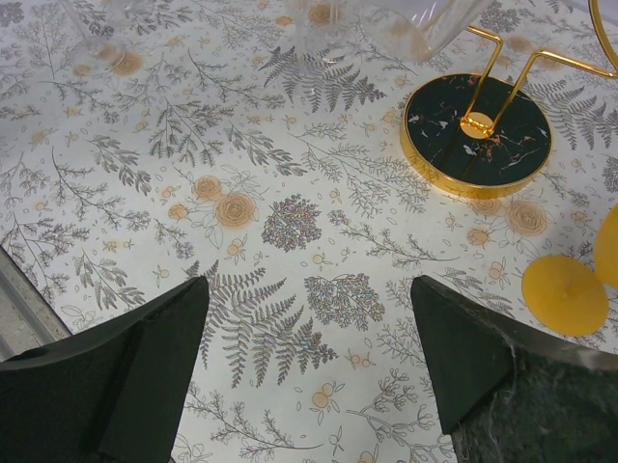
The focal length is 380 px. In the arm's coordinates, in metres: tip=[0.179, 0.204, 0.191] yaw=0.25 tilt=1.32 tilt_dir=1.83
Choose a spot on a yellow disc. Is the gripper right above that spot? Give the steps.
Yellow disc: at (567, 299)
Going straight down, the gripper lands at: (319, 353)
Gap right in the image ~ 0.221 m
Gap up in the image ~ 0.046 m
Image right, in the arm's axes = (cos(yaw), sin(yaw)) = (cos(0.25), sin(0.25)) = (0.969, 0.247)
Image up, in the arm's axes = (-sin(yaw), cos(yaw)) = (-0.247, 0.969)
Move = gap right * image right + gap up * image up = 0.221 * (0.969, 0.247) + 0.046 * (-0.247, 0.969) = (0.203, 0.099) m
Target = tip + move = (0.179, 0.204) + (0.203, 0.099) = (0.382, 0.303) m
Distance to move = sqrt(0.203**2 + 0.099**2) = 0.226 m
Lined up (within 0.02 m)? 0.226 >= 0.02, so no
